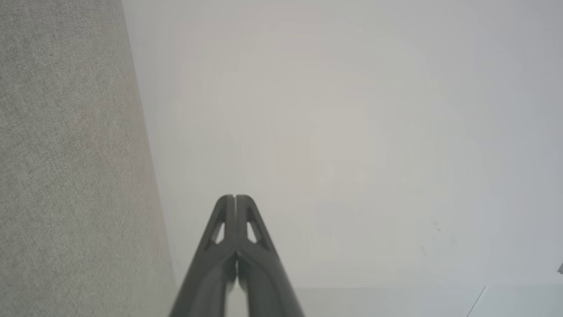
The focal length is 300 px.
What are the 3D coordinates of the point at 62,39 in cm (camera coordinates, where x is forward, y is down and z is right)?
(19.6, -8.9, -16.2)

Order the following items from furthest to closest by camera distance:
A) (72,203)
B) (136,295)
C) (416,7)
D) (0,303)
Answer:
(416,7) > (136,295) > (72,203) > (0,303)

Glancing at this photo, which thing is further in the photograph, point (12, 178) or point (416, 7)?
point (416, 7)

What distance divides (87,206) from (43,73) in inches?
4.27

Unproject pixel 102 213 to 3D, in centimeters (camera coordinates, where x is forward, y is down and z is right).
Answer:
(24.7, 5.0, -16.1)

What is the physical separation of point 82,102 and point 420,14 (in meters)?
0.467

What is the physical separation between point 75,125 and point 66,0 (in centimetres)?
9.8

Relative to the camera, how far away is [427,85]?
509 millimetres

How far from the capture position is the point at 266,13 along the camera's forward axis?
0.436m

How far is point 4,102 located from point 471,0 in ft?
1.875

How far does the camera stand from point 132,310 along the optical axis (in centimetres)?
31.3

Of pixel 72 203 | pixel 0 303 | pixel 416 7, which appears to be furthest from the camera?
pixel 416 7

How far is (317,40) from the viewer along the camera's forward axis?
464 mm

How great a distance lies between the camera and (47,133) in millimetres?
177

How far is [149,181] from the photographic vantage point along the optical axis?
15.00 inches

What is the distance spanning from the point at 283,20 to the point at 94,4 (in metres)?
0.273

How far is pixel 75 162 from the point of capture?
0.207m

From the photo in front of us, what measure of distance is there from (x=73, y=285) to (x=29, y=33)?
18.2 cm

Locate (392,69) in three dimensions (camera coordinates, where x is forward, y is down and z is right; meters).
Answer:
(0.494, -0.143, 0.175)

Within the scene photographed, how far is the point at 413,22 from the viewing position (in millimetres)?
462

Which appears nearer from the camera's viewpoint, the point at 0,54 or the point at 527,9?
the point at 0,54

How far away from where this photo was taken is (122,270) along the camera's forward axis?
0.288 metres

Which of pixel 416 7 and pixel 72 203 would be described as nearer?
pixel 72 203
